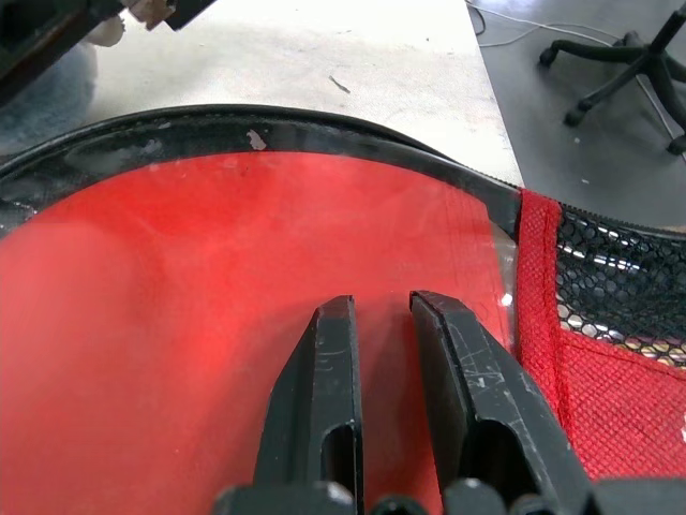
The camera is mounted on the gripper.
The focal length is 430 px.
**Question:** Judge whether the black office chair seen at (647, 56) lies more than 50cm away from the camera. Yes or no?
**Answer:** Yes.

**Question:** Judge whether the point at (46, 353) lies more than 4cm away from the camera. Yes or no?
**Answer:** Yes.

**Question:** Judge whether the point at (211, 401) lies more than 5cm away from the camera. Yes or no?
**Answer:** Yes.

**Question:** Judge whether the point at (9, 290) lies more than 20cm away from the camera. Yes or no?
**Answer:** No.

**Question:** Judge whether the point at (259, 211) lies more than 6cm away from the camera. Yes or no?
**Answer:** Yes.

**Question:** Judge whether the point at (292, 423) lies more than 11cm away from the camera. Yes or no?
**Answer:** No.

